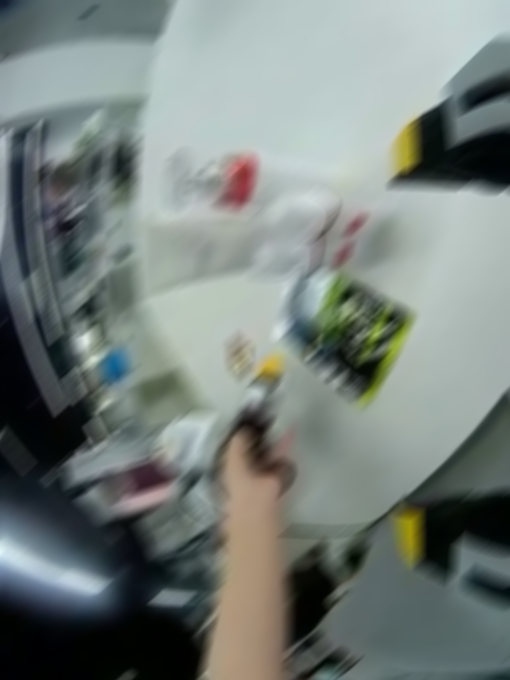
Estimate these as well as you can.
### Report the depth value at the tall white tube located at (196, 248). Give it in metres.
0.19 m.

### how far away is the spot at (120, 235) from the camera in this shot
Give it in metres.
2.04 m.

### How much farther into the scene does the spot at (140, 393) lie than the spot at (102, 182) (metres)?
1.19 m.

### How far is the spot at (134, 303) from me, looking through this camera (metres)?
2.04 m.

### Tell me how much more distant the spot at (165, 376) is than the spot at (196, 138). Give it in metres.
3.04 m.

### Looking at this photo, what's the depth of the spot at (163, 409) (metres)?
3.49 m.

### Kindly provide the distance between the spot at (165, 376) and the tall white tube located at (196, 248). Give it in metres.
3.51 m.

